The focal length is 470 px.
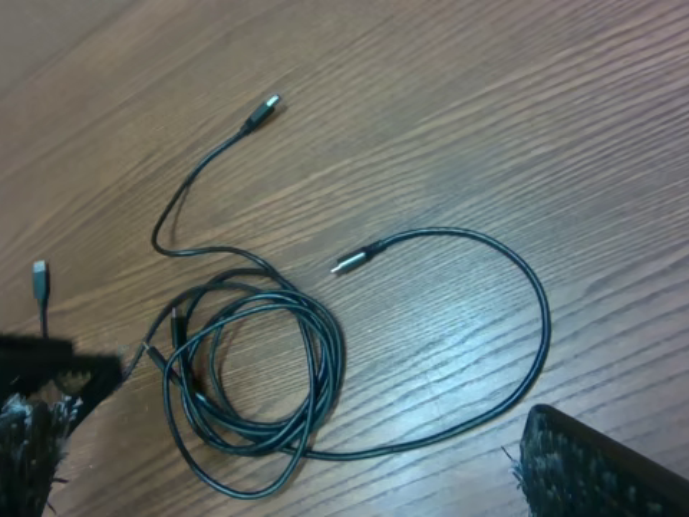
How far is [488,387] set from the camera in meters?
0.30

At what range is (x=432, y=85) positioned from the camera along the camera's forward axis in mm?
382

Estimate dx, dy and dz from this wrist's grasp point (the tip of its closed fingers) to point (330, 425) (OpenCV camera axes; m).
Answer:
(0.000, 0.080, 0.224)

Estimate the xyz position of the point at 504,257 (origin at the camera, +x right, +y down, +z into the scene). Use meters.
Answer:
(0.105, 0.000, 0.320)

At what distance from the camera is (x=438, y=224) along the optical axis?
0.34 metres

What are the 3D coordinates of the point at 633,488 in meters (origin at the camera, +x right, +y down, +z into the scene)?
(0.040, 0.032, 0.069)

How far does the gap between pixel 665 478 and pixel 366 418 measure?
258 millimetres

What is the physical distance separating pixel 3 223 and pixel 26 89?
20.6 cm

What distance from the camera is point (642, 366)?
277mm

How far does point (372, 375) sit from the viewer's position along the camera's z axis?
0.32 metres

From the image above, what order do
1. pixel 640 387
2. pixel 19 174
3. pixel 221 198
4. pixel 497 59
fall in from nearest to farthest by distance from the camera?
1. pixel 640 387
2. pixel 497 59
3. pixel 221 198
4. pixel 19 174

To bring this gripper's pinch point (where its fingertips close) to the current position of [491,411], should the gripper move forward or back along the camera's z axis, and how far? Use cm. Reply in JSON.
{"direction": "forward", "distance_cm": 19.4}

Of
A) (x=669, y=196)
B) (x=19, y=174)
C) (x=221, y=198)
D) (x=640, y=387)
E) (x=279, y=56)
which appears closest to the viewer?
(x=640, y=387)

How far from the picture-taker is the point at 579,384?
0.28 meters

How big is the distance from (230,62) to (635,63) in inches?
13.76

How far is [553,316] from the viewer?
0.983ft

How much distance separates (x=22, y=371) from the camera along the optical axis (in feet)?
0.64

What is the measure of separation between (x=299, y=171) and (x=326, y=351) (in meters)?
0.16

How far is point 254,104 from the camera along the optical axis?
439 millimetres

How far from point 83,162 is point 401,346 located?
40.9 cm

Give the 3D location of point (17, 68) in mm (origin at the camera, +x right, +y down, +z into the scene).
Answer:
(-453, -265, 598)

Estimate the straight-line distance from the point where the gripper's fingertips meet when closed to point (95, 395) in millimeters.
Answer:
190

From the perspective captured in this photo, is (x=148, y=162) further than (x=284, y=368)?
Yes

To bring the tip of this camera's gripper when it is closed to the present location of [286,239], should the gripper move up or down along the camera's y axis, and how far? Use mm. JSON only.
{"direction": "up", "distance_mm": 50}

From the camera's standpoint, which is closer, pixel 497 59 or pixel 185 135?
pixel 497 59

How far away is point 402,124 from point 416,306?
0.492ft

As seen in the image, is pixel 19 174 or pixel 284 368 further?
pixel 19 174
